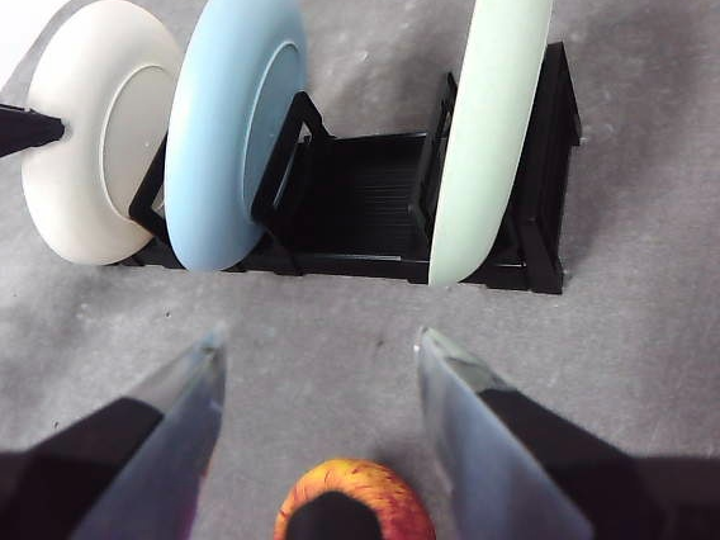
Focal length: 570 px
* **sideways and up-down gripper shift to the apple at pixel (x=403, y=505) (centimetres; positive means right and down):** +4, +14
* **end effector approach distance the apple at pixel (x=403, y=505) (centimetres):** 8
